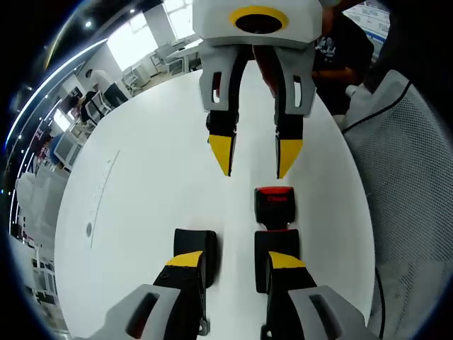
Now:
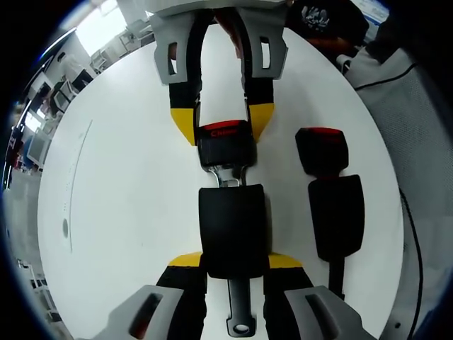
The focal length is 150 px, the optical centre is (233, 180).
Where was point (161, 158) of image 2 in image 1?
[165, 194]
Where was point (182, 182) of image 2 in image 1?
[176, 214]
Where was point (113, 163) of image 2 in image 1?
[132, 190]
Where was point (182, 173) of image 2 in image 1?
[176, 208]
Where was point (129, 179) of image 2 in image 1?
[142, 205]
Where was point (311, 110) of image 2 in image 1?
hidden
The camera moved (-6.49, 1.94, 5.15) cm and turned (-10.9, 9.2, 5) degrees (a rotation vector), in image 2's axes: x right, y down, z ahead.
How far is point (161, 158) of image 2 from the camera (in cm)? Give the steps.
Match in image 1: (165, 194)
Lens distortion: too large to triangulate
Depth by eye ≈ 16.4 cm
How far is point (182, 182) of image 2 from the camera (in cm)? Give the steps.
Match in image 1: (176, 214)
Lens distortion: too large to triangulate
Depth by eye ≈ 15.3 cm
